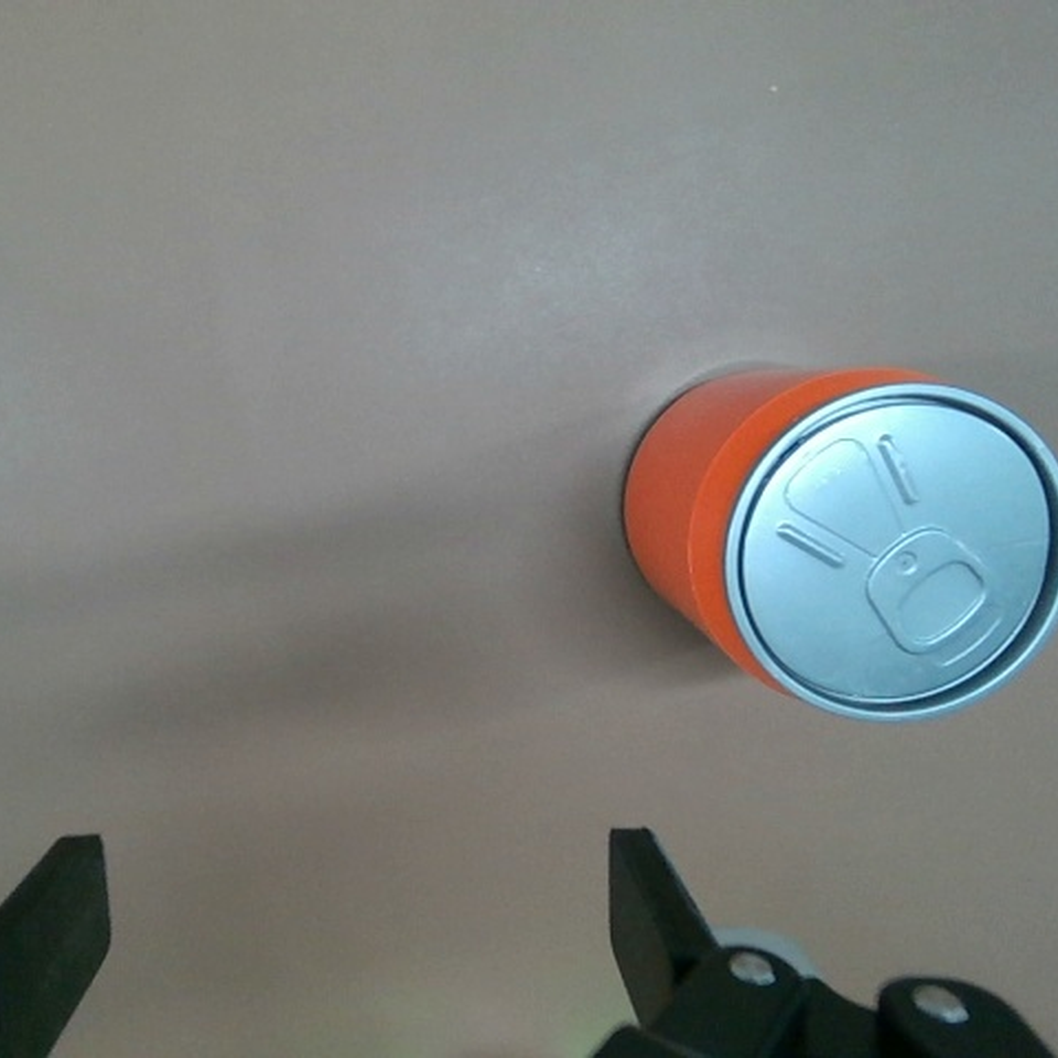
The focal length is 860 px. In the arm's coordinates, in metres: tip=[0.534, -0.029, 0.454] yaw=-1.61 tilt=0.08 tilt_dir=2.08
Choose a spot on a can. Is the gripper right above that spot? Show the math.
Can: pixel (851, 547)
Going straight down, the gripper lands at: (438, 514)
Offset right in the picture ≈ 0.205 m
Offset up in the picture ≈ 0.012 m, ignoring height (the point only appears below the landing spot because of the viewpoint)
Picture right, in the arm's axes = (cos(yaw), sin(yaw)) = (cos(-1.61), sin(-1.61)) = (-0.039, -0.999)
Picture up, in the arm's axes = (-sin(yaw), cos(yaw)) = (0.999, -0.039)
Move = offset right × picture right + offset up × picture up = 0.205 × (-0.039, -0.999) + 0.012 × (0.999, -0.039) = (0.004, -0.205) m
New position = tip + move = (0.534, -0.029) + (0.004, -0.205) = (0.538, -0.234) m
Length of the move = √(0.004² + (-0.205)²) = 0.205 m
Lined up (within 0.02 m)? 0.205 ≥ 0.02, so no
